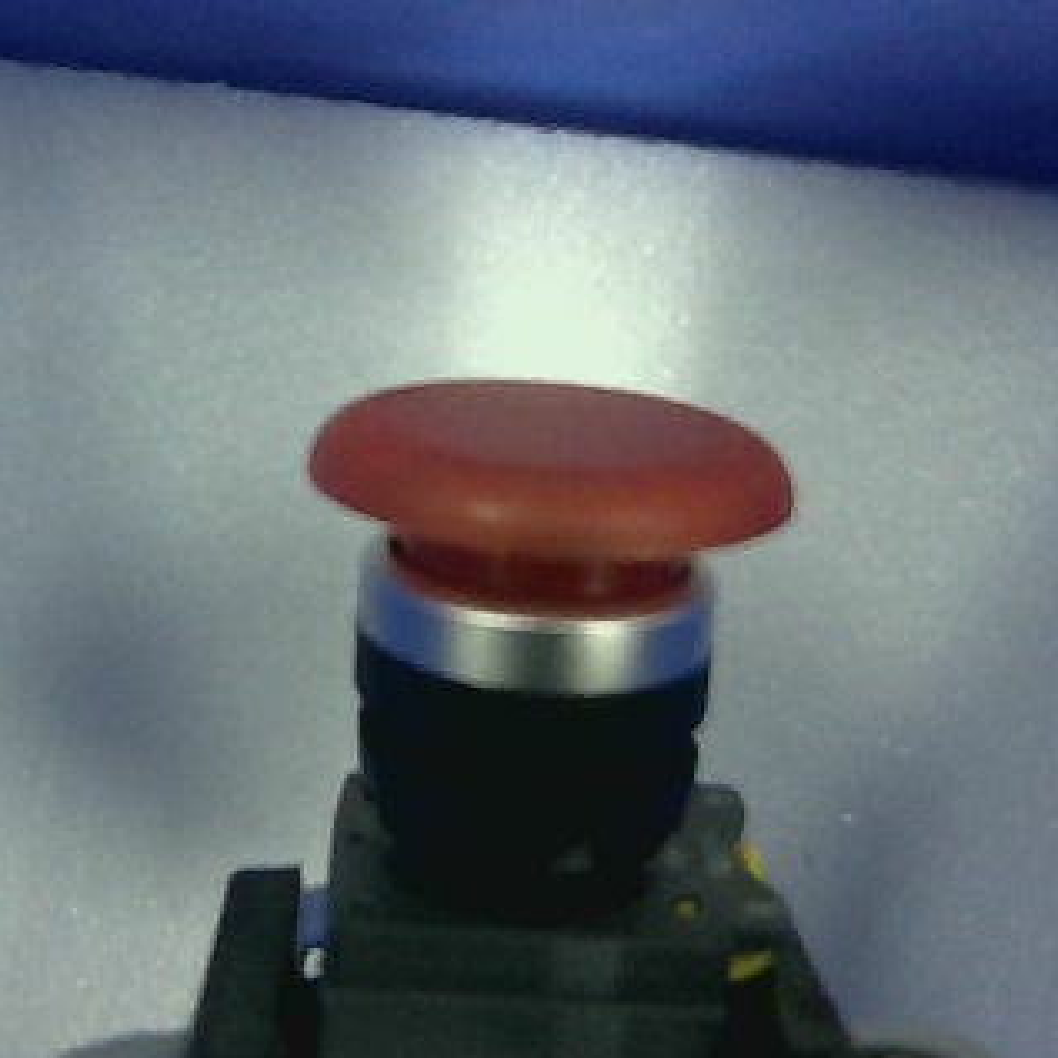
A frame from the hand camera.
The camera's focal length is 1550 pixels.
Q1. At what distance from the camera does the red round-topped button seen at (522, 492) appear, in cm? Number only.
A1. 12.8

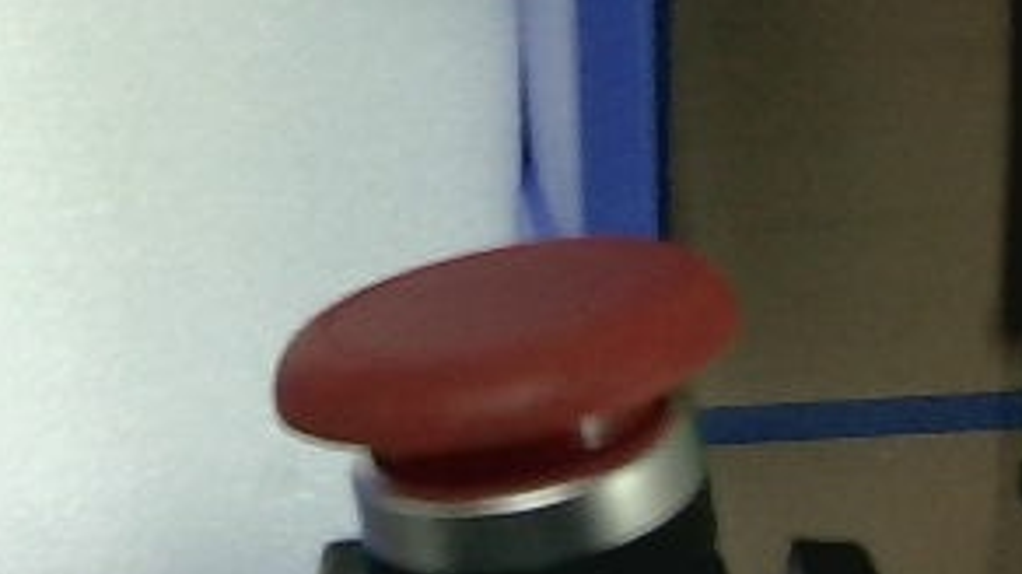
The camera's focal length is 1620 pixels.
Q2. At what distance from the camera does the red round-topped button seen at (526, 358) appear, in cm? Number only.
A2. 14.7

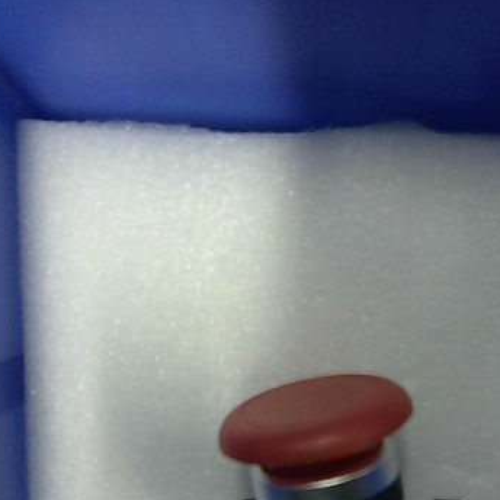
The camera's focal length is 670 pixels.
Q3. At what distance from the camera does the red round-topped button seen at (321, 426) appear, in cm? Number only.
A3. 14.6

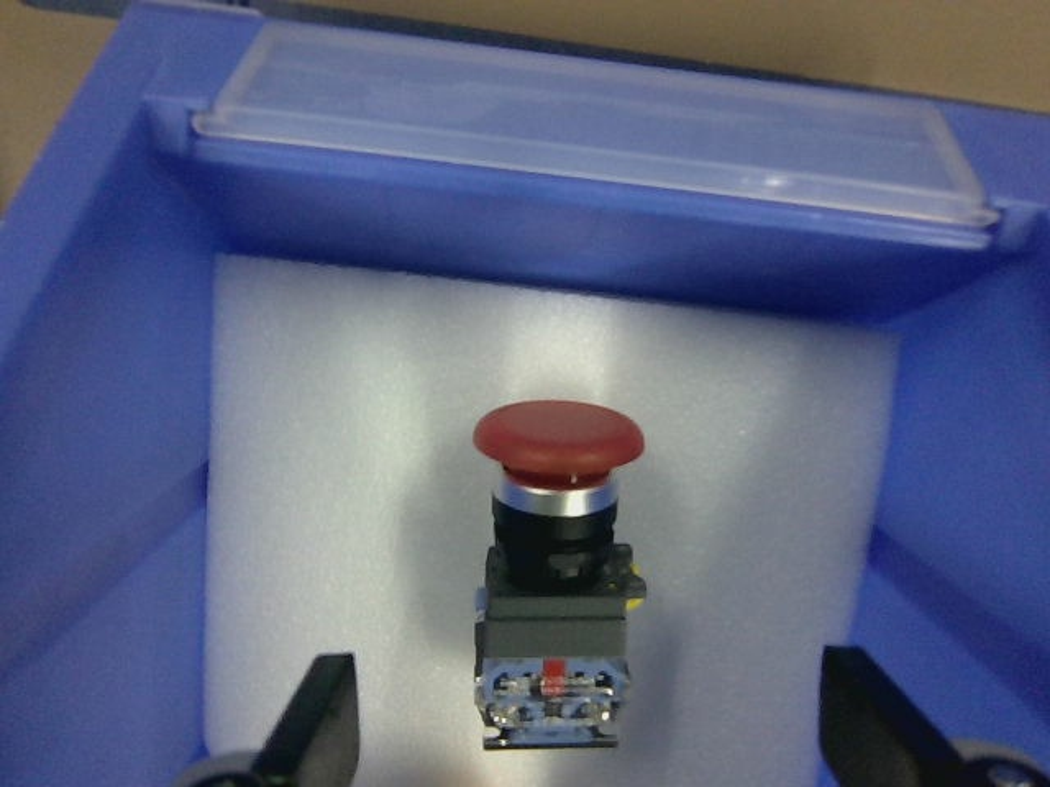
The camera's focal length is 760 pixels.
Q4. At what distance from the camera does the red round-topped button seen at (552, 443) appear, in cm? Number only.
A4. 16.4

